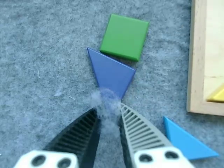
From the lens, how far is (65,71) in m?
0.14

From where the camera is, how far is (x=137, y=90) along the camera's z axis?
135 mm

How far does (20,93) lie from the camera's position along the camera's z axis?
5.70 inches

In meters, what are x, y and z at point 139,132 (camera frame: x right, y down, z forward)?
(0.016, 0.027, 0.090)

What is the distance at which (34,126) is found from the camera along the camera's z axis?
13.9 cm

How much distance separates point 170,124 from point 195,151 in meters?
0.03

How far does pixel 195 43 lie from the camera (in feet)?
0.42

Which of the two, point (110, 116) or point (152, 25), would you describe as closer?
point (110, 116)

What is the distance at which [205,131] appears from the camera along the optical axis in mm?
126

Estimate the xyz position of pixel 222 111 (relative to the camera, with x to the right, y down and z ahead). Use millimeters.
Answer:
(83, 21, 119)

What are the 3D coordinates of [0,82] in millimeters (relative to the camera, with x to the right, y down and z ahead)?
(-105, -2, 149)

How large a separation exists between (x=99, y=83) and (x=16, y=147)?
0.301 feet

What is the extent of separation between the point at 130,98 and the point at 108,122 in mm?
32

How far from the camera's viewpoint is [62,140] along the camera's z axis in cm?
8.6

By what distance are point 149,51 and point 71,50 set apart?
71 millimetres

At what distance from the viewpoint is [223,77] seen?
12.6 centimetres

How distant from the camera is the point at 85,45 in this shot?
0.14m

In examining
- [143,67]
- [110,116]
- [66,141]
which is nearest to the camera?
[66,141]

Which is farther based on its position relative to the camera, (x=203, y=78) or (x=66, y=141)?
(x=203, y=78)

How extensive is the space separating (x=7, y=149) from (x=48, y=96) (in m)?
0.06

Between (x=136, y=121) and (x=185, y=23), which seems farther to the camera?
(x=185, y=23)

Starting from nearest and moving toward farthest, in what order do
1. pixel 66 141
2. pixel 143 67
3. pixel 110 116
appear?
pixel 66 141, pixel 110 116, pixel 143 67

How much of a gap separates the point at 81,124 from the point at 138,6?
11.5 centimetres
